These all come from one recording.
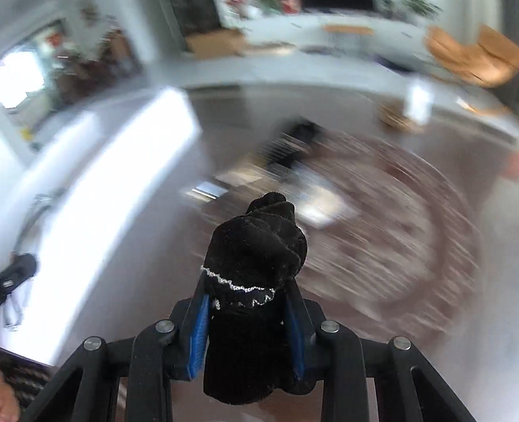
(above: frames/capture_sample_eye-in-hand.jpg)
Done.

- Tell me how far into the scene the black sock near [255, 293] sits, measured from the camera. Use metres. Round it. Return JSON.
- {"result_m": 0.1}
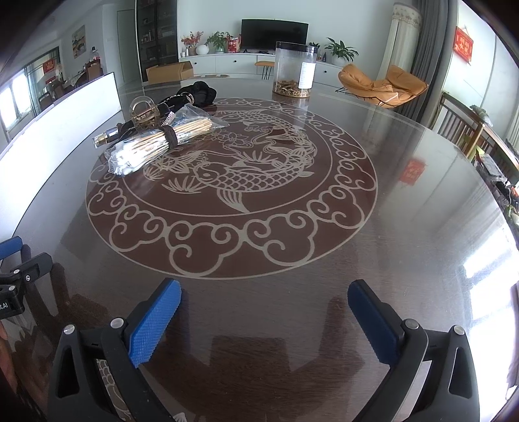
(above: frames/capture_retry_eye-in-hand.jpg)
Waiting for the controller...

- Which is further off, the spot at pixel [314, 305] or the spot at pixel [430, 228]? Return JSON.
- {"result": "spot at pixel [430, 228]"}
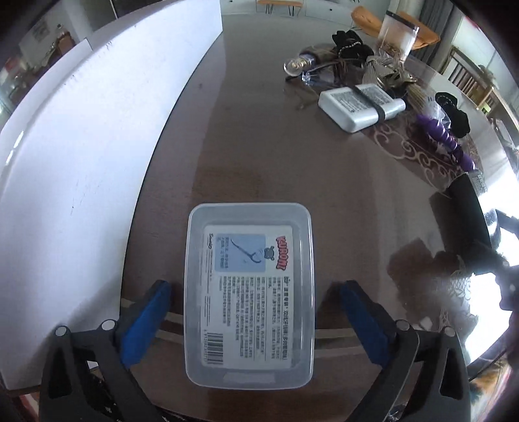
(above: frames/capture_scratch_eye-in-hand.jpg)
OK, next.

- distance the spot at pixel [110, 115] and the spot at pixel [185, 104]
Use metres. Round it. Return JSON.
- {"result_m": 0.1}
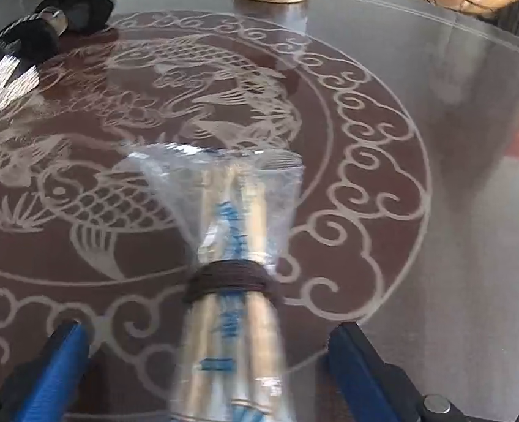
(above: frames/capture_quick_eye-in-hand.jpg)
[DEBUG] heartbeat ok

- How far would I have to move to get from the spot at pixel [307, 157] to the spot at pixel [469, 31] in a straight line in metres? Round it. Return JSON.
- {"result_m": 0.4}
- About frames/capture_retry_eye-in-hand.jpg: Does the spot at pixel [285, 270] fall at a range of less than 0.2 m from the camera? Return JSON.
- {"result": true}
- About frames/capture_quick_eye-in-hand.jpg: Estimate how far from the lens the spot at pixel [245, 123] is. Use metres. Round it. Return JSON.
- {"result_m": 0.2}
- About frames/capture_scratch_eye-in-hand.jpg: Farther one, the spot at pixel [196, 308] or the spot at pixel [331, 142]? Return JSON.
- {"result": "spot at pixel [331, 142]"}
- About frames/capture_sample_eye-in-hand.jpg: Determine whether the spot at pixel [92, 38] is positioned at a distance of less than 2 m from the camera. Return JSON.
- {"result": false}
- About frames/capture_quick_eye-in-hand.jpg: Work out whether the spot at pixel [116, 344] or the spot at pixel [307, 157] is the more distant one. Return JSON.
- {"result": "spot at pixel [307, 157]"}
